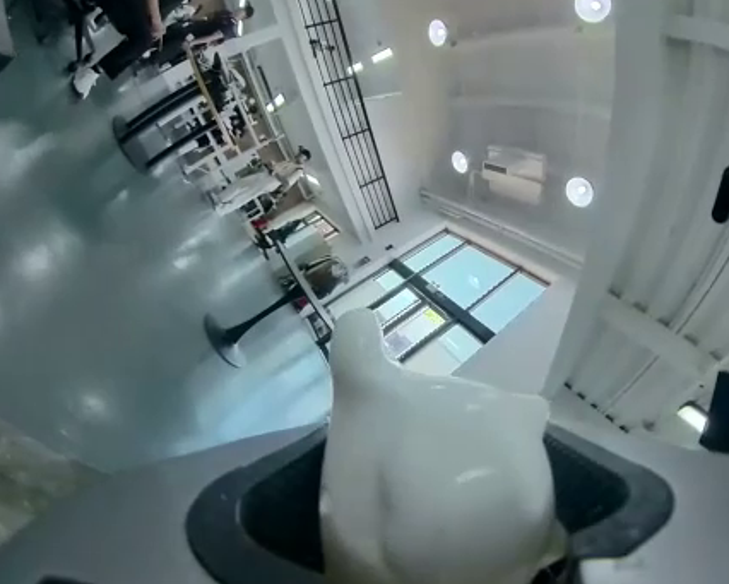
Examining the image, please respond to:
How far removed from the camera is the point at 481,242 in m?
5.336

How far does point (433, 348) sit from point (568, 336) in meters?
2.571

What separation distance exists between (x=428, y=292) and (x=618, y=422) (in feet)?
13.040

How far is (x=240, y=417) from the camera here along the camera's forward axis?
147.5 cm

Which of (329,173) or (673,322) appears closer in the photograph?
(673,322)

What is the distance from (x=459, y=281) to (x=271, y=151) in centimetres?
649.0

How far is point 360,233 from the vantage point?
21.972ft

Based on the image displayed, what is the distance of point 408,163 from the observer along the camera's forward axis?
633.7 cm

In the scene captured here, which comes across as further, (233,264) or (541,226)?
(541,226)

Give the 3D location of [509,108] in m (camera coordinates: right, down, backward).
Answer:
(2.787, -3.945, -4.162)

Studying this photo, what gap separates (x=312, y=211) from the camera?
848.1 cm

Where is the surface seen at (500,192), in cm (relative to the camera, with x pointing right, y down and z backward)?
(298.5, -232.2, -508.0)

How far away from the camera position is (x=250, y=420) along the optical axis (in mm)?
1547

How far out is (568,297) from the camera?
3.536m

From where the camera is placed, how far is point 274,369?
255.1 cm

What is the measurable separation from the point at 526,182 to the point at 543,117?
4.475 feet

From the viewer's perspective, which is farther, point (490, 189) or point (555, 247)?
point (490, 189)

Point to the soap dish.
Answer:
[433,488]
